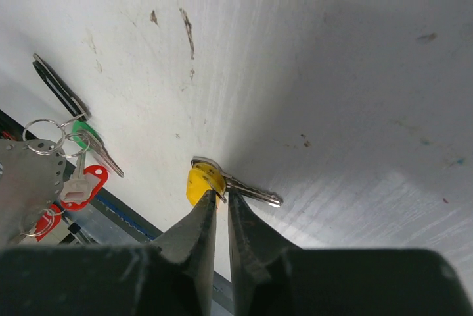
<question>Pulled directly away from the camera, would the yellow tag located at column 205, row 179 lead the way ahead of the red tag located at column 95, row 172? Return JSON.</question>
<answer>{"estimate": "no"}</answer>
<question>In a depth map coloured red for near and blue for far, would the yellow tag located at column 205, row 179 be bluer than the red tag located at column 95, row 172? Return JSON.</question>
<answer>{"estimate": "no"}</answer>
<question>In a horizontally flipped copy of this image, which side of the yellow tag located at column 205, row 179 would the red tag located at column 95, row 172 be on, left or right? Return JSON.</question>
<answer>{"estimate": "right"}</answer>
